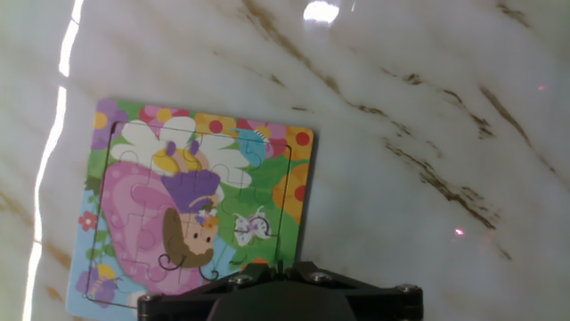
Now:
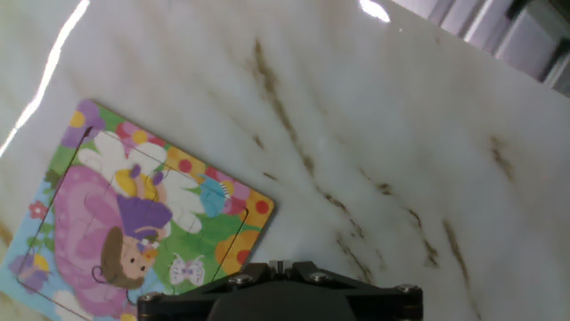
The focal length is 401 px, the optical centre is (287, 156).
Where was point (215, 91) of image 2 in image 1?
[220, 48]
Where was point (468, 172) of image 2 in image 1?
[485, 35]
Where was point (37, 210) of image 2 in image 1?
[88, 221]
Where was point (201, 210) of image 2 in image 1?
[246, 163]
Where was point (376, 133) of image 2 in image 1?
[384, 30]
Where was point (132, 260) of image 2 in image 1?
[195, 236]
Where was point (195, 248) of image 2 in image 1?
[253, 201]
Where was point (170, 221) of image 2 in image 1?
[220, 184]
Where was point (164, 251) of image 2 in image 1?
[224, 215]
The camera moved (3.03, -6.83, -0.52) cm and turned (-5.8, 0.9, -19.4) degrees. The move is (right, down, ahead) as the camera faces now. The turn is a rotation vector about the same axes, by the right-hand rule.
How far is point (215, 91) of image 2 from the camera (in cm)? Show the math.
Match in image 1: (220, 48)
Lens distortion: small
Without the rotation = (220, 48) rotated by (5.8, -0.9, 19.4) degrees = (259, -15)
Parallax in y = -15 − 91 = -106 px
Pixels from centre = -15 − 156 = -171 px
Depth = (focal length × move down − pixels from centre × move ahead) / parallax = (401 × (-6.83) − (-171) × (-0.52)) / (-106) = (-2738.83 − 88.92) / (-106) = -2827.75 / (-106) = 26.7 cm
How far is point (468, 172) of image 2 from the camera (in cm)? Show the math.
Match in image 1: (485, 35)
Lens distortion: small
Without the rotation = (485, 35) rotated by (5.8, -0.9, 19.4) degrees = (519, 66)
Parallax in y = 66 − 172 = -106 px
Pixels from centre = 66 − 156 = -90 px
Depth = (focal length × move down − pixels from centre × move ahead) / parallax = (401 × (-6.83) − (-90) × (-0.52)) / (-106) = (-2738.83 − 46.8) / (-106) = -2785.63 / (-106) = 26.3 cm
